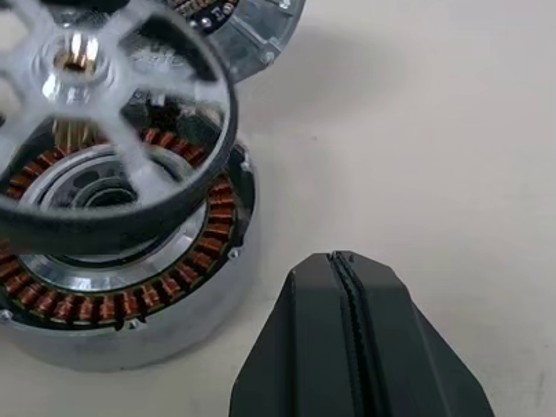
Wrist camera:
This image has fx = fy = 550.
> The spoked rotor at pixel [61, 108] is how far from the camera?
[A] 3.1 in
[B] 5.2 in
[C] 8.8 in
B
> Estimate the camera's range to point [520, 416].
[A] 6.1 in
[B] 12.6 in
A
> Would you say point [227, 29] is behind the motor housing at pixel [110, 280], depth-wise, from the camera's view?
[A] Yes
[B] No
A
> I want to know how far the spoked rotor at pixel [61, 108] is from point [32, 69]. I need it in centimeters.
1.1 cm
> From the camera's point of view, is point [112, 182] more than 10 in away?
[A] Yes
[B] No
B
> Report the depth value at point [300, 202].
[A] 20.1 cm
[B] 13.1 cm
A
